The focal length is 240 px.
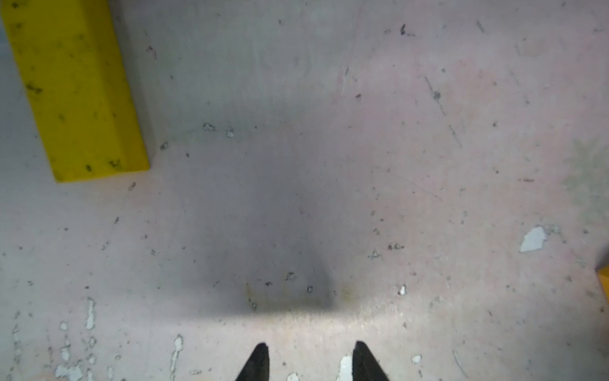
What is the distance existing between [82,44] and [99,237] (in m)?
0.07

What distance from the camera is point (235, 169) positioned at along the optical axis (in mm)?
102

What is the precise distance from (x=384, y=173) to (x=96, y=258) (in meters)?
0.13

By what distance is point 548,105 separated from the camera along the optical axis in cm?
9.4

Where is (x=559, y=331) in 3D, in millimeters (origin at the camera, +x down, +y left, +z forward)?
(62, -121, 104)

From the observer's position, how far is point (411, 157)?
99mm

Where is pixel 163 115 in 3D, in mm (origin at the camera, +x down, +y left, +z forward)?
(-28, 57, 101)

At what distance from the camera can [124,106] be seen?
96 millimetres

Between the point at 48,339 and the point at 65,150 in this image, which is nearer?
the point at 65,150

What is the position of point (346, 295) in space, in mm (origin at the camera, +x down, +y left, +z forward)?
(46, -20, 106)

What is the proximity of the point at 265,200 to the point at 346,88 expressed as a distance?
0.05 metres

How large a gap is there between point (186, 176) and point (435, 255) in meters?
0.11

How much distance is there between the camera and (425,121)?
0.318 feet

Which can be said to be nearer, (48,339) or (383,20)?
(383,20)

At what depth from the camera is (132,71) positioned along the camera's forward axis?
0.10m

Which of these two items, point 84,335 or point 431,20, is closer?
point 431,20

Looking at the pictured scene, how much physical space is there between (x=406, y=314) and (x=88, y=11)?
165 mm

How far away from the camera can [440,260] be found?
103 mm

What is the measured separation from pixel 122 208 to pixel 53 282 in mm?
51

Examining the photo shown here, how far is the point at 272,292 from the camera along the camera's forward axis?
0.11m

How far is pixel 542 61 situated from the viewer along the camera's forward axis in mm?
93
